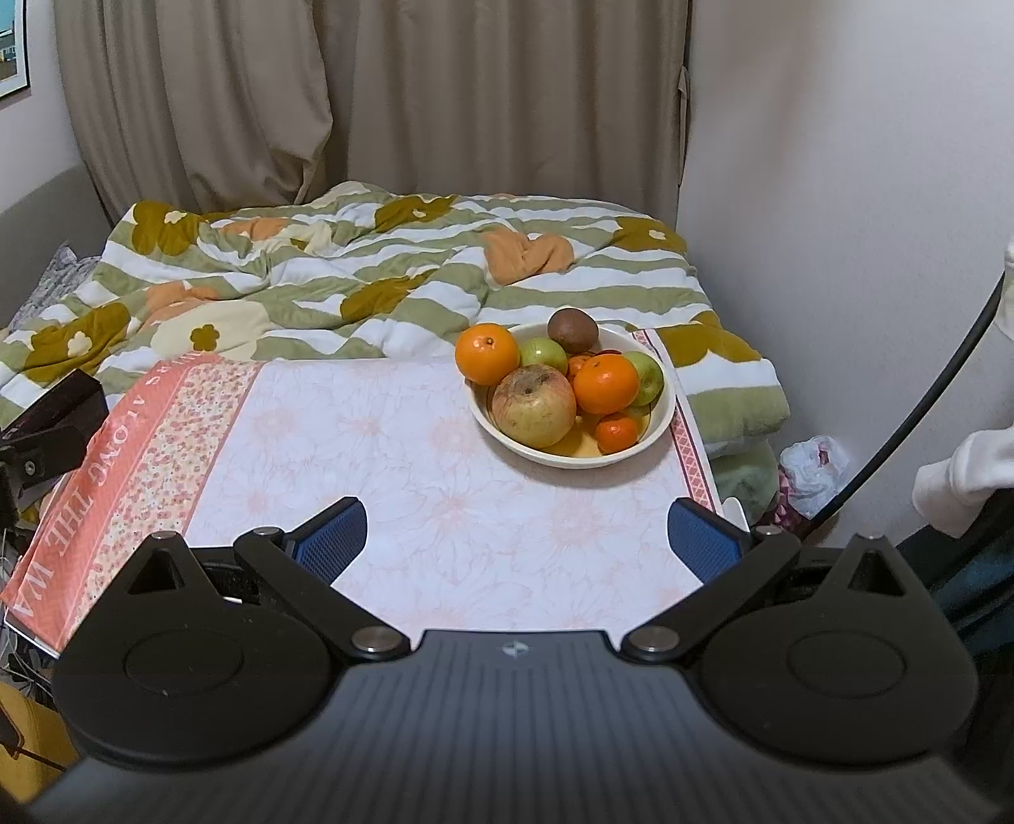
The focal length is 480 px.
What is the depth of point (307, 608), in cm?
6.3
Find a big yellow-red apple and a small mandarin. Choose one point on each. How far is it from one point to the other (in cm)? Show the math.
Big yellow-red apple: at (534, 406), depth ≈ 38.0 cm
Small mandarin: at (616, 431), depth ≈ 40.2 cm
Offset in the image plane ≈ 7.6 cm
Depth offset = 40.2 - 38.0 = 2.2 cm
Straight-line distance = √(offset in the image plane² + depth offset²) = √(7.6² + 2.2²) = 7.9 cm
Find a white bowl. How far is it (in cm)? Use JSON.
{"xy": [576, 461], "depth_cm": 37.7}
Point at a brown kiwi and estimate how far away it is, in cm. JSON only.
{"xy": [572, 330], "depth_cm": 47.0}
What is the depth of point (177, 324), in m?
0.814
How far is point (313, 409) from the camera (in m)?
0.459
